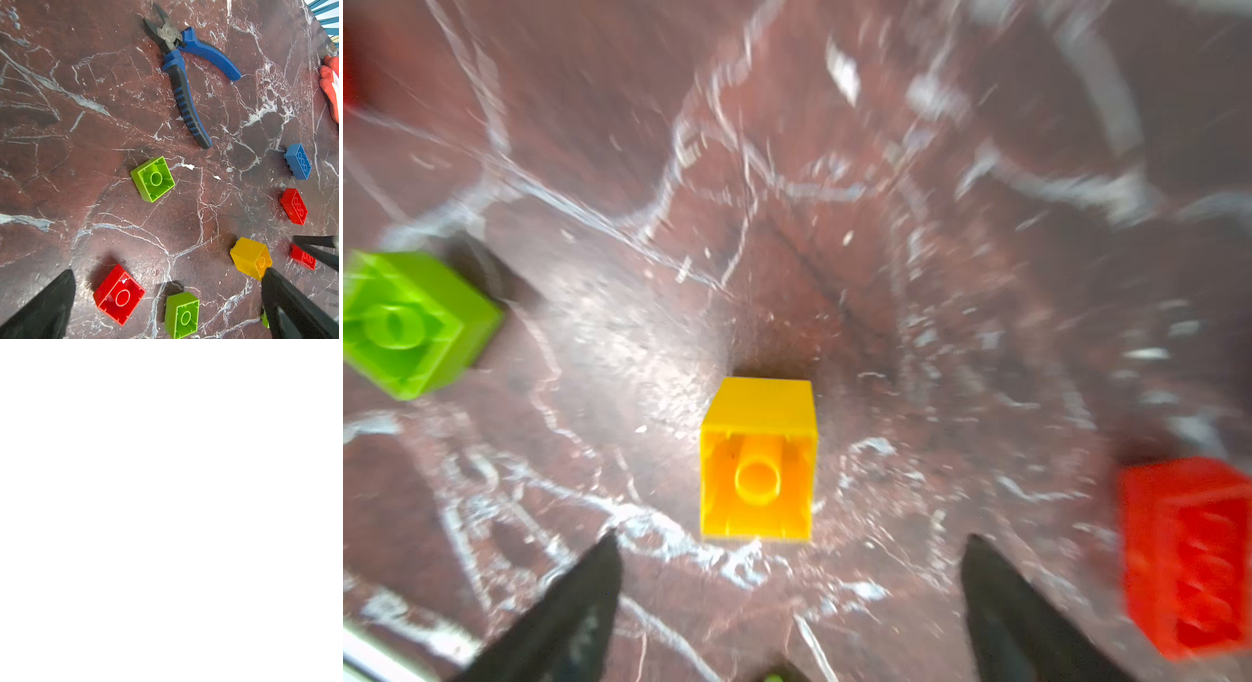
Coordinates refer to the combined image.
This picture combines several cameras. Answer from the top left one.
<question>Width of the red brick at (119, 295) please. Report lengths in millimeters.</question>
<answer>about 37 millimeters</answer>
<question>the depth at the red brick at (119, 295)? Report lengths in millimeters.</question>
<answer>about 170 millimeters</answer>
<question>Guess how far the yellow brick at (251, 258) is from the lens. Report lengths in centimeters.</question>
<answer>about 24.8 centimeters</answer>
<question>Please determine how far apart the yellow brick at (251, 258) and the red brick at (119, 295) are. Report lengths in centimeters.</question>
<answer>about 17.2 centimeters</answer>
